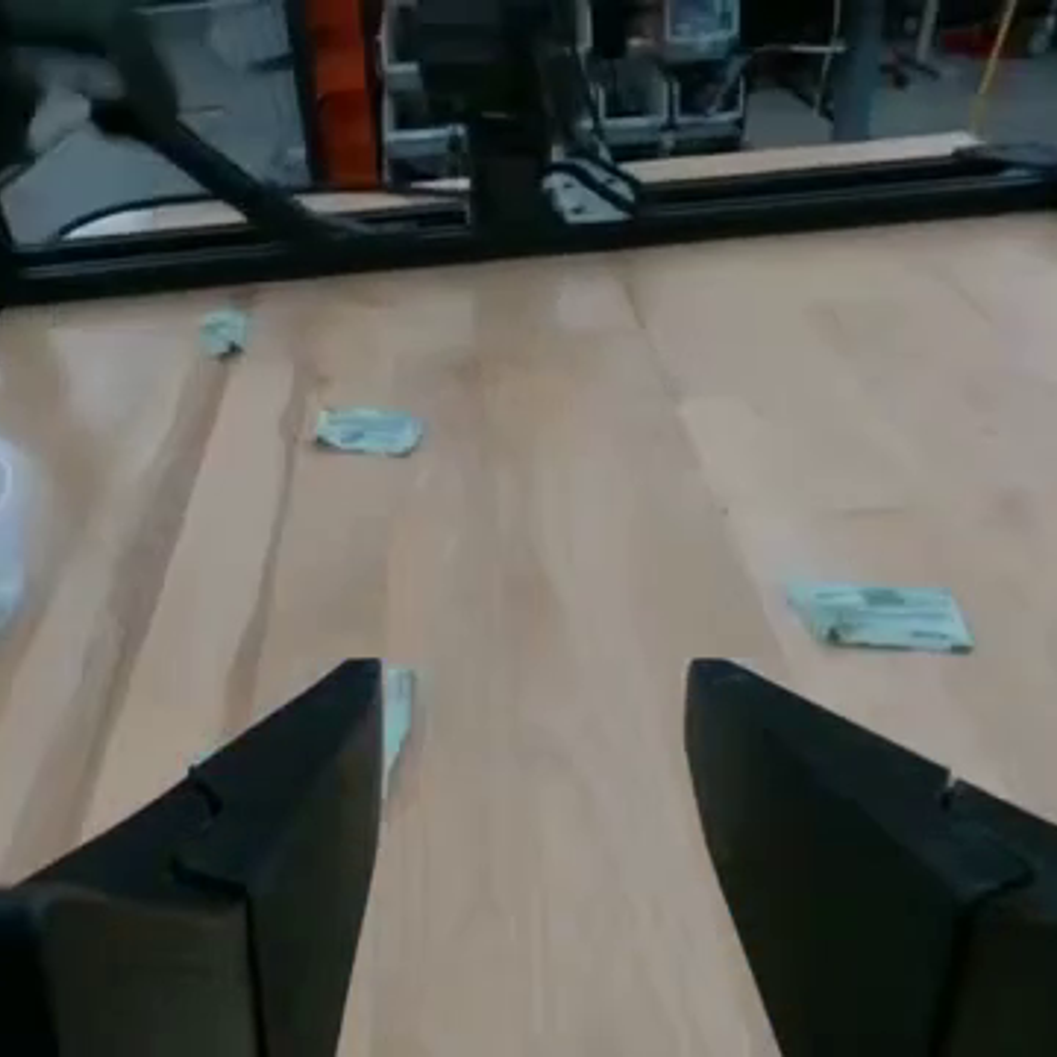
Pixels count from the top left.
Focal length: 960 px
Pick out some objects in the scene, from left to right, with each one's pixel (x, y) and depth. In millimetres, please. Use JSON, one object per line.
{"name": "green paper packet", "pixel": [224, 330], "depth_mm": 585}
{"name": "green paper packet", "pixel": [383, 433], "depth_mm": 471}
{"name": "green paper packet", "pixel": [850, 615], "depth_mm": 341}

